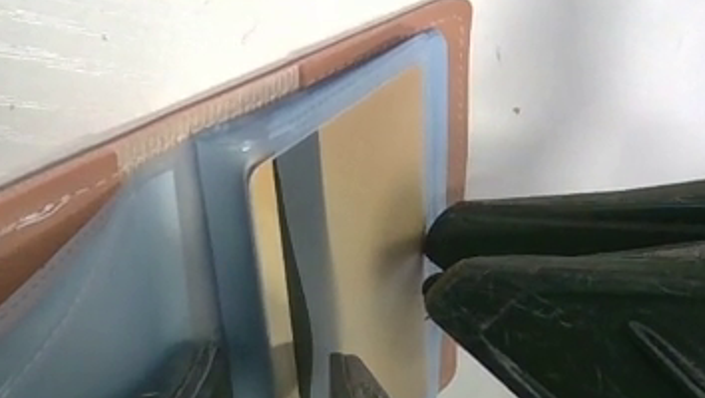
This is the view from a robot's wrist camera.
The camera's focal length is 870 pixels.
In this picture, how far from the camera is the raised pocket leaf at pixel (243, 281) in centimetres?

Estimated at 14.4 cm.

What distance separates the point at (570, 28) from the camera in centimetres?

About 25.4 cm.

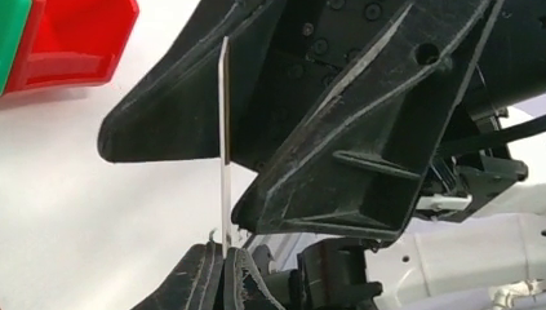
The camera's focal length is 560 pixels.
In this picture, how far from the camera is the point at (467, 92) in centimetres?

Estimated at 27.3 cm.

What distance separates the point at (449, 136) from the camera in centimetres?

About 31.5 cm.

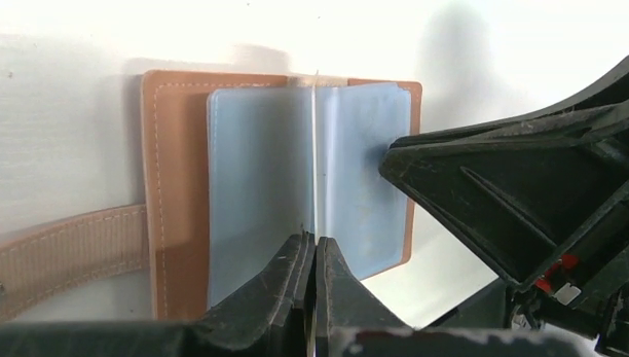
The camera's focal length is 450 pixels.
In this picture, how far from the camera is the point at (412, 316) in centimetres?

Estimated at 29.5 cm.

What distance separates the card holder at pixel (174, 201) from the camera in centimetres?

About 15.0 cm.

